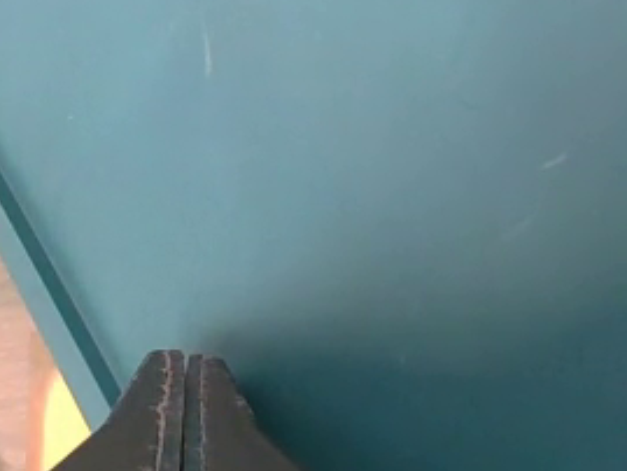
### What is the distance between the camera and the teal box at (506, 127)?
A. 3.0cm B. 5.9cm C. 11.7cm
C

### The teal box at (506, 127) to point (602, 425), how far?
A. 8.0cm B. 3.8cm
B

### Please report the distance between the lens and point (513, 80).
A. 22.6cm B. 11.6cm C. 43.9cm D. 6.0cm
B

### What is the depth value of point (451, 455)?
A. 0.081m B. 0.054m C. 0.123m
C

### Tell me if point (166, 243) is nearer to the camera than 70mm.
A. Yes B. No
B

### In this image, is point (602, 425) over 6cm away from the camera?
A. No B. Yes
B

